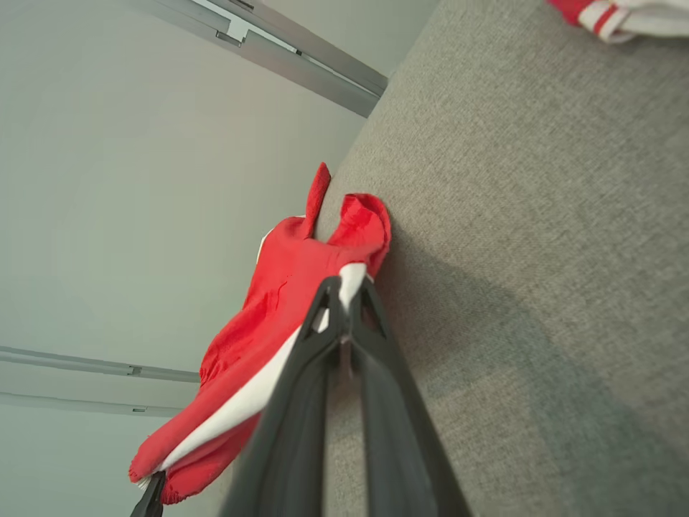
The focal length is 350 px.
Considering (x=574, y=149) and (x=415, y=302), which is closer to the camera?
(x=574, y=149)

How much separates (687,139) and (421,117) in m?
0.14

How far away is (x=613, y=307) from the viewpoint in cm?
10.1

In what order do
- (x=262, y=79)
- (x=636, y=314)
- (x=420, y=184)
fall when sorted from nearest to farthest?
(x=636, y=314)
(x=420, y=184)
(x=262, y=79)

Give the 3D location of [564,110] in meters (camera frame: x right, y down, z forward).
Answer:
(0.080, -0.054, 0.130)

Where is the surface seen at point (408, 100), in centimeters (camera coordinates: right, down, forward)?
(4.3, -10.6, 23.8)

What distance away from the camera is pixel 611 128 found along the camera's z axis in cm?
11.4

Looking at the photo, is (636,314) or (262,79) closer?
(636,314)

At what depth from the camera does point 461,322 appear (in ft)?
0.47

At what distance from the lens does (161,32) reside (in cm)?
43.7

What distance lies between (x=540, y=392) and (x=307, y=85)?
0.53 meters

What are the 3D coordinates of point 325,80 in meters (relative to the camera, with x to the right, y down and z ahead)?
(-0.029, -0.273, 0.537)

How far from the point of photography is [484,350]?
0.436ft

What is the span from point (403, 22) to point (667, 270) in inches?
21.39

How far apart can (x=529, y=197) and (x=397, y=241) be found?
7.6cm

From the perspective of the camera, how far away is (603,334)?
0.10 meters

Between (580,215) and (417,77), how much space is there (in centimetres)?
16.7

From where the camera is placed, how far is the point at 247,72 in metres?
0.50

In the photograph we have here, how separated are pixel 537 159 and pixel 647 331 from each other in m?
0.07

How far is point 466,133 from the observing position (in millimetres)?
173

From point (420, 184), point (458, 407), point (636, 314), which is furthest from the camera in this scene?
point (420, 184)

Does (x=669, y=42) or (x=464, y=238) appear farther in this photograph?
(x=464, y=238)

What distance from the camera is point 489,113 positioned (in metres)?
0.16
